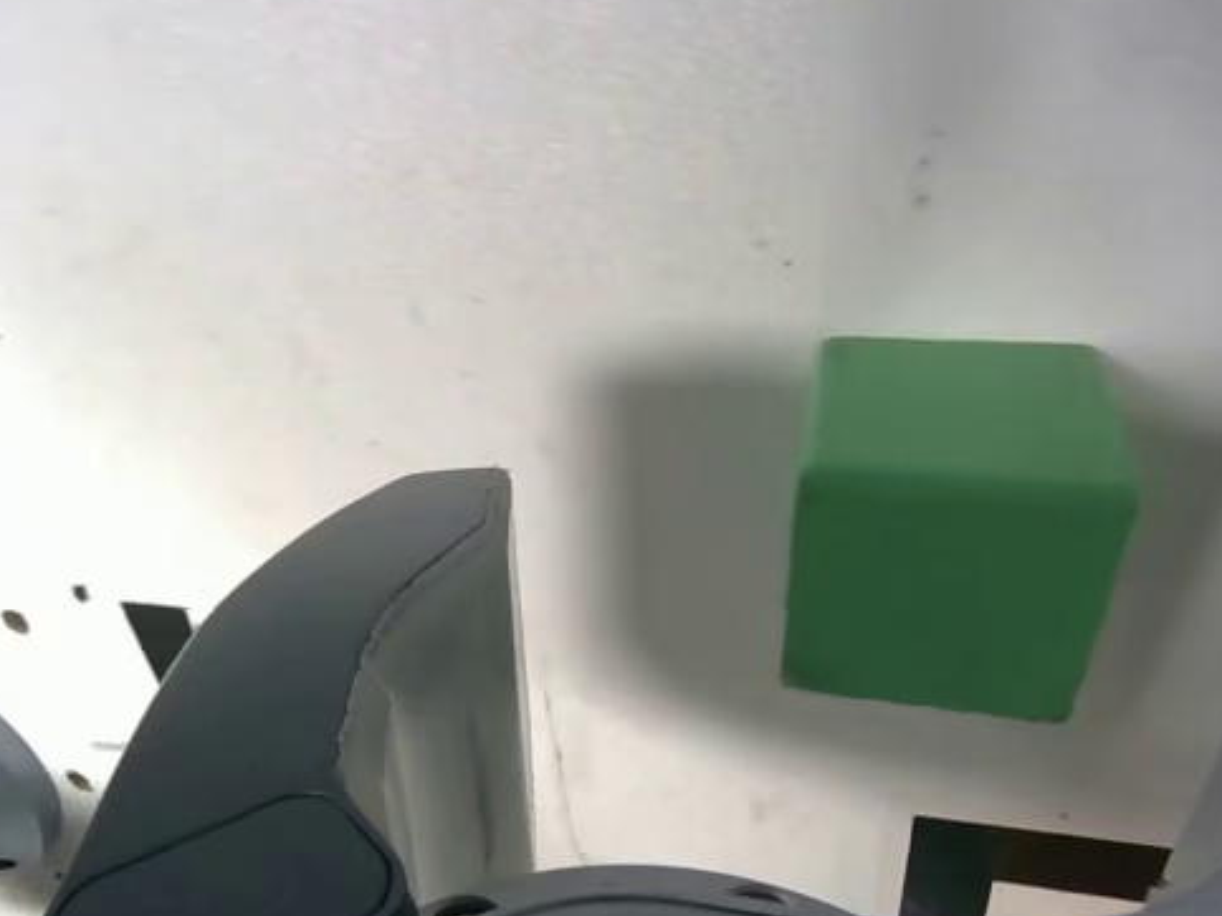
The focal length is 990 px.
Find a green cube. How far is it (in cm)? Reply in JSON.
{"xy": [965, 517], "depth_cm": 12.6}
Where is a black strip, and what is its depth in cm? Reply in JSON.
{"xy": [160, 626], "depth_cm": 25.3}
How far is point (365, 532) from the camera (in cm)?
10.4
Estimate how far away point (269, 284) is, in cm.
18.2
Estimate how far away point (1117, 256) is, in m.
0.137
